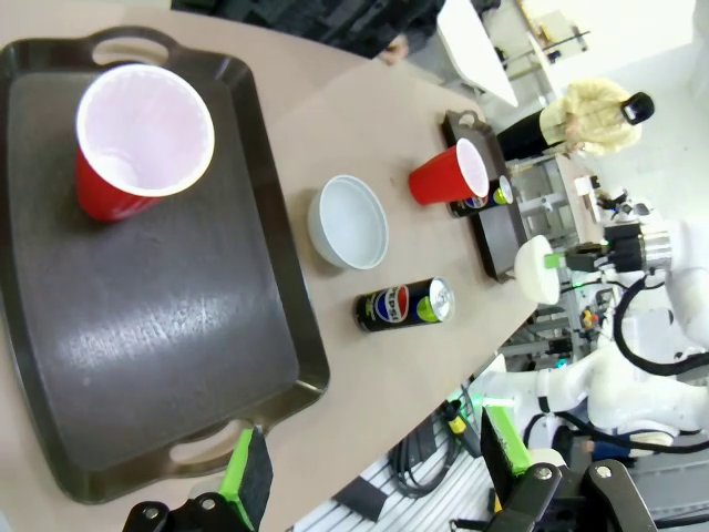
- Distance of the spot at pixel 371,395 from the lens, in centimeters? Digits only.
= 50.8
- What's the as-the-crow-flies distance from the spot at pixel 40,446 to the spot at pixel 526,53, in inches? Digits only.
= 150.0
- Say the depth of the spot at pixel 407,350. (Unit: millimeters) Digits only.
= 578
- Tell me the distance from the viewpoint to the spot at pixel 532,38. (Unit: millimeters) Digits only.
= 2773
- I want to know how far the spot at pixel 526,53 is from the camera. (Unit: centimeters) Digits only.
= 288.1
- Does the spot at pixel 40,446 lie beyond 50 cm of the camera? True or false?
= false
